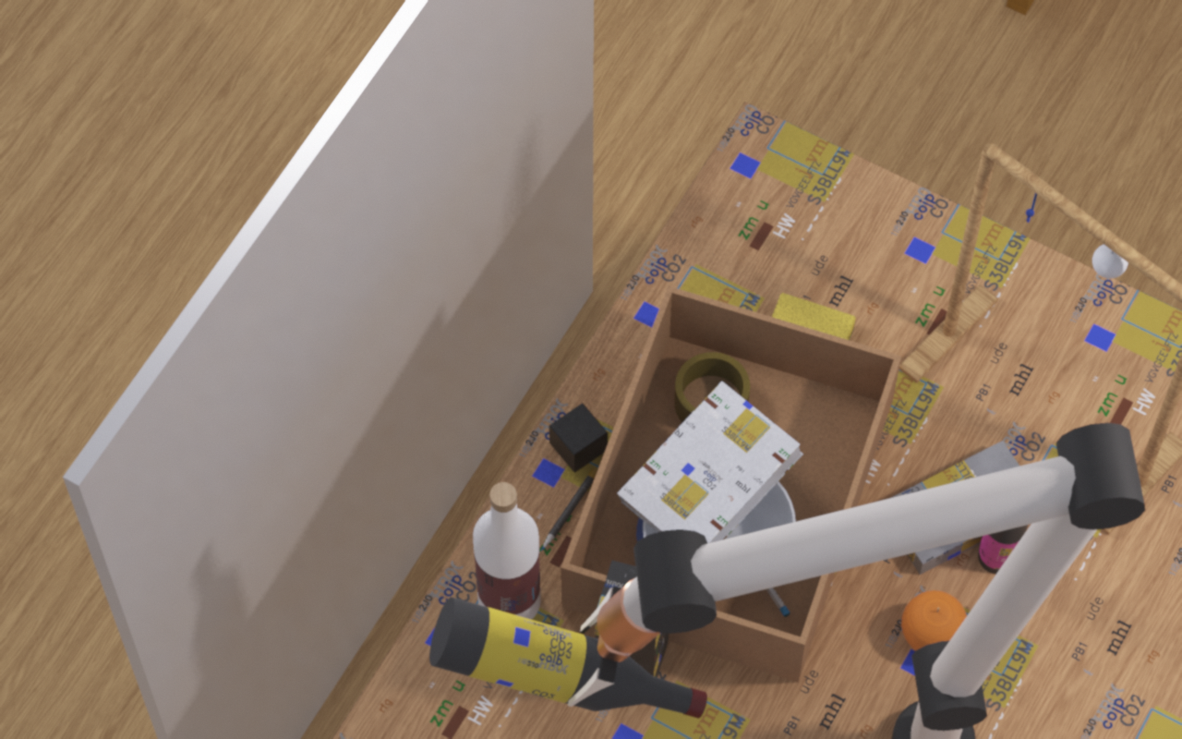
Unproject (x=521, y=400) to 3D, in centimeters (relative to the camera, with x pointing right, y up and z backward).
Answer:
(-10.7, -4.7, -461.4)

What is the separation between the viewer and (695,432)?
3612 millimetres

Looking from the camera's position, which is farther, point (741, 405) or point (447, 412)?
point (447, 412)

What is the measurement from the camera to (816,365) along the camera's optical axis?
3.75 m

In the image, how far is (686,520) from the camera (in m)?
3.57

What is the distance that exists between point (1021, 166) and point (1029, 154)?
1.44 meters

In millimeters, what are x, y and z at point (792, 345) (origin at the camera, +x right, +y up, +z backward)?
(249, 30, -3720)

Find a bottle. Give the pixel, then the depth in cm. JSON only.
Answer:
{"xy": [507, 556], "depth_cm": 345.7}

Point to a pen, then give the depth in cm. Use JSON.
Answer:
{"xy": [571, 507], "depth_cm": 369.5}

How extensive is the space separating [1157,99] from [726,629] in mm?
1703

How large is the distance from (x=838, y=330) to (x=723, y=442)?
278mm

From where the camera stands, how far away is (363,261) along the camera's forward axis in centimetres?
363.0

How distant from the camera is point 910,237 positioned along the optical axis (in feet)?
12.74

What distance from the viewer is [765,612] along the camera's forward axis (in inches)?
143.25

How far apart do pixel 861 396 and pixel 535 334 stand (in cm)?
85.3

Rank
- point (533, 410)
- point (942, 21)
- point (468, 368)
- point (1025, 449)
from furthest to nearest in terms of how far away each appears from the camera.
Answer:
point (942, 21)
point (533, 410)
point (468, 368)
point (1025, 449)

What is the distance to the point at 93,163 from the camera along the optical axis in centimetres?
480.8

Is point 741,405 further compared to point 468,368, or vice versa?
point 468,368

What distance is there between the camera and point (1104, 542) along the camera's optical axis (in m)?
3.69
